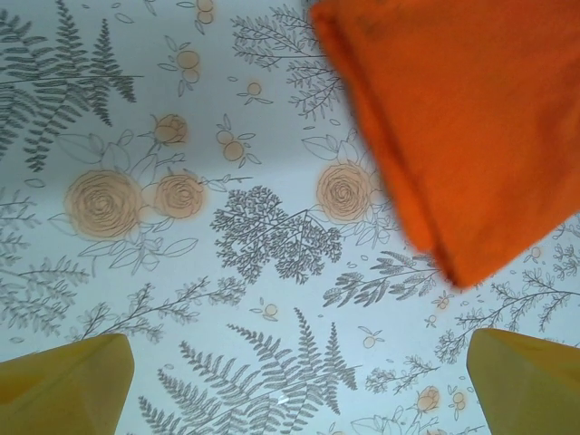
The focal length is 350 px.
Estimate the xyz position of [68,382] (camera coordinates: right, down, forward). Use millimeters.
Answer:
(-45, 33, 70)

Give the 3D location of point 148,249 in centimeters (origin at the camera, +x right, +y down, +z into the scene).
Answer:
(-8.4, 1.8, 20.5)

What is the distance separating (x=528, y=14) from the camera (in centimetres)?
26.8

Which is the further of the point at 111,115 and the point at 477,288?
the point at 477,288

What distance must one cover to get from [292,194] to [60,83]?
0.146m

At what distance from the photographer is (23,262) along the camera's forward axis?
0.188 metres

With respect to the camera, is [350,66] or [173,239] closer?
[173,239]

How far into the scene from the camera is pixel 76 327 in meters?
0.194

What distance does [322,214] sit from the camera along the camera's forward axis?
23.4 centimetres

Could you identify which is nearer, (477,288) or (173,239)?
(173,239)

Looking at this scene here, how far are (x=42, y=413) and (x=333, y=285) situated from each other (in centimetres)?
18.6

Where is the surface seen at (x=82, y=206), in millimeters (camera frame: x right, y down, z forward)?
(-118, -7, 196)

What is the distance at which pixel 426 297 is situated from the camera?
254mm

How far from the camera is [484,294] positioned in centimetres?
26.8

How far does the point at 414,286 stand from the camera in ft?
0.824

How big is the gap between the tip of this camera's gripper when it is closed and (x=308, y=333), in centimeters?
14.2

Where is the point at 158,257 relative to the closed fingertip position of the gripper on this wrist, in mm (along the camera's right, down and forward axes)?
(-81, -11, 112)

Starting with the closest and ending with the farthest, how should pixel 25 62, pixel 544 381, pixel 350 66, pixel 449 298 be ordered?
pixel 544 381, pixel 25 62, pixel 350 66, pixel 449 298

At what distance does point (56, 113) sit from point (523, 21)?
32.8 cm

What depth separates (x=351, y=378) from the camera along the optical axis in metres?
0.237

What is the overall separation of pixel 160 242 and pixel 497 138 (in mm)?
245

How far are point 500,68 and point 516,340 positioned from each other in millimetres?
248

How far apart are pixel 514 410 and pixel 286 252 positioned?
16.1 centimetres

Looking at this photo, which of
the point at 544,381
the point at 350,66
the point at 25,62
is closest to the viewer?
the point at 544,381

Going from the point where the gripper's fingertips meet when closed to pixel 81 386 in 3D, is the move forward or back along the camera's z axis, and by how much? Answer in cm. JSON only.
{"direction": "back", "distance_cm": 2.0}

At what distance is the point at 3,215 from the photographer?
0.186m

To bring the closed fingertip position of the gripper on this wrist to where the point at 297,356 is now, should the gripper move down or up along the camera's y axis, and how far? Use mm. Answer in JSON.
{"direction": "down", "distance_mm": 55}
